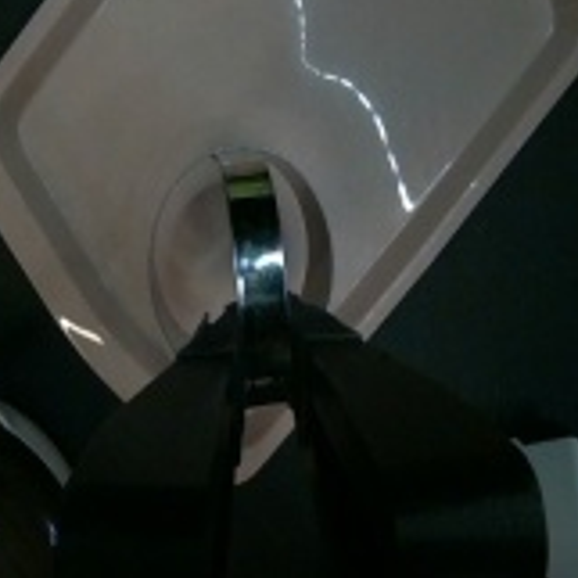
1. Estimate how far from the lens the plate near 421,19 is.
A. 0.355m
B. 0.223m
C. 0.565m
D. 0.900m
B
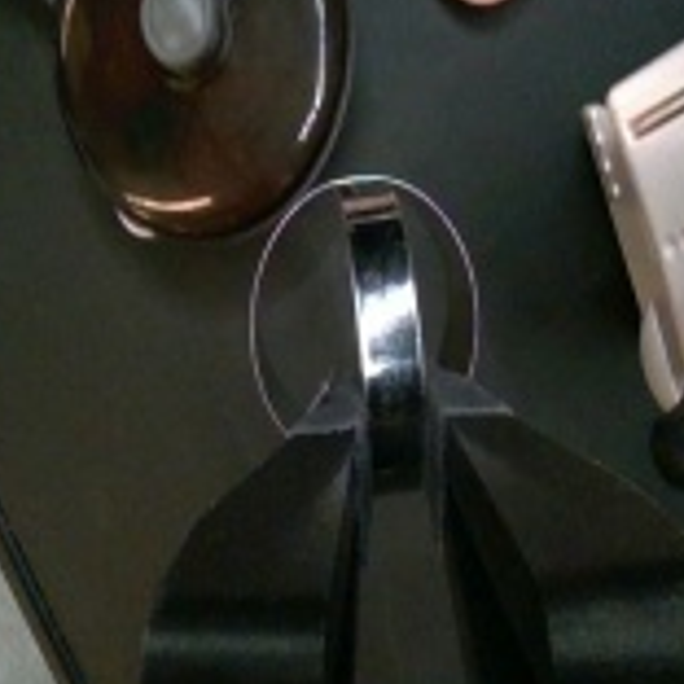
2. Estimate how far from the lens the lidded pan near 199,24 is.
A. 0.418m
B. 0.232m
B
